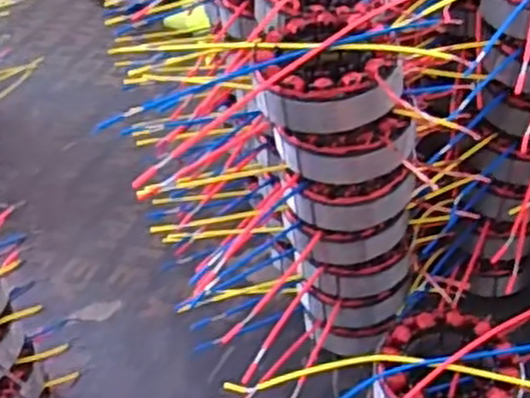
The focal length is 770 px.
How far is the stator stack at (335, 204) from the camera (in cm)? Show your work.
Edge pixels: (309, 14), (378, 347)
True size ≈ 23.3 cm
Size in the image = √((378 − 309)² + (347 − 14)²) = 340 px
Depth = focal length × true size ÷ size in the image = 770 × 23.3 ÷ 340 = 52.8 cm
